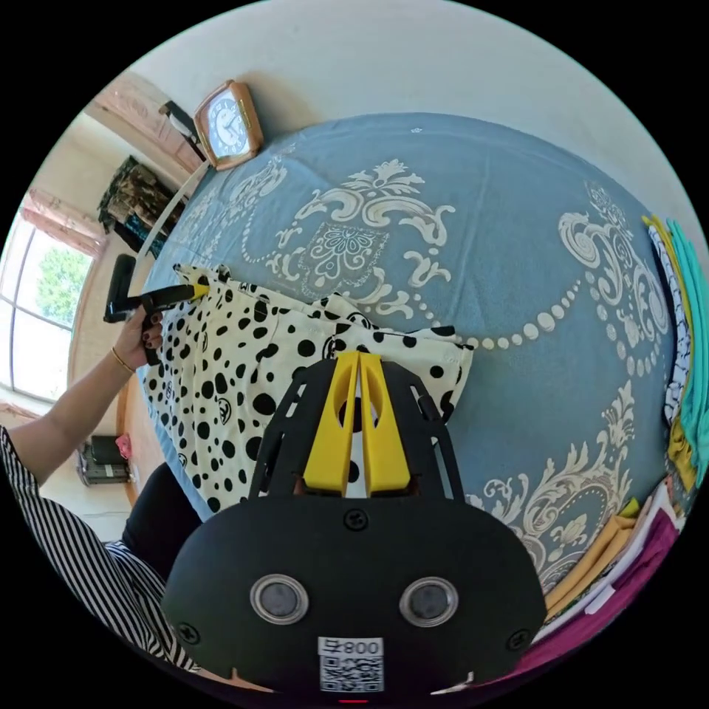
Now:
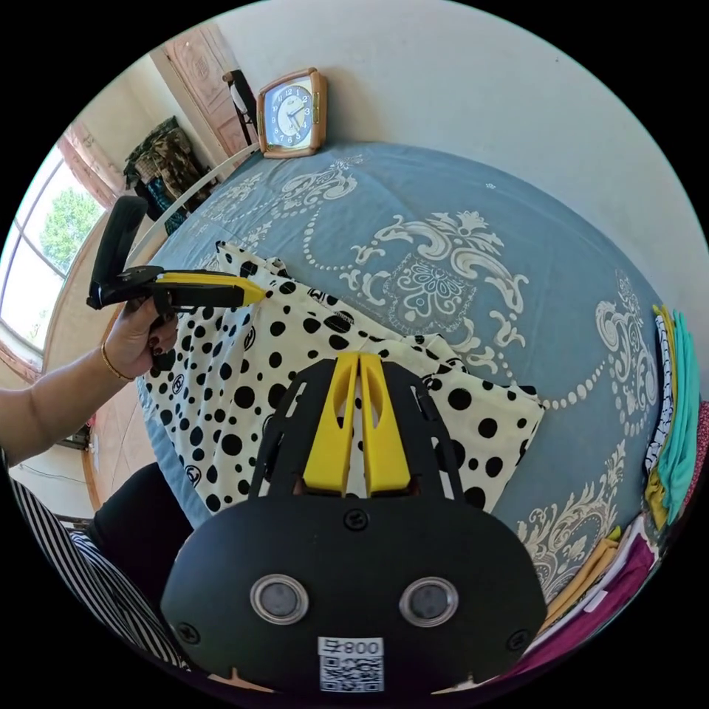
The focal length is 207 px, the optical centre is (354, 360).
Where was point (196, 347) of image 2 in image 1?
[175, 356]
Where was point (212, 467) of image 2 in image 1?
[194, 452]
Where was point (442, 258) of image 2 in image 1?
[353, 216]
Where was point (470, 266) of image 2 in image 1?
[383, 214]
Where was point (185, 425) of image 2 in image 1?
[174, 421]
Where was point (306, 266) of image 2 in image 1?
[243, 265]
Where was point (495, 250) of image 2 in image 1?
[413, 190]
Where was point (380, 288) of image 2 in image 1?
[296, 264]
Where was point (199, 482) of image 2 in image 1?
[187, 466]
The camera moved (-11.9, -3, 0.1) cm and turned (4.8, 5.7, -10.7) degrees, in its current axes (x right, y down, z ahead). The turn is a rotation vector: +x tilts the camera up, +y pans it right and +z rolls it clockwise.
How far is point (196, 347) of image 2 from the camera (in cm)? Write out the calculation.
Match in image 1: (175, 356)
Lens distortion: too large to triangulate
Estimated depth ≈ 28.8 cm
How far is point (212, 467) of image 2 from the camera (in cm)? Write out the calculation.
Match in image 1: (194, 452)
Lens distortion: too large to triangulate
Estimated depth ≈ 21.6 cm
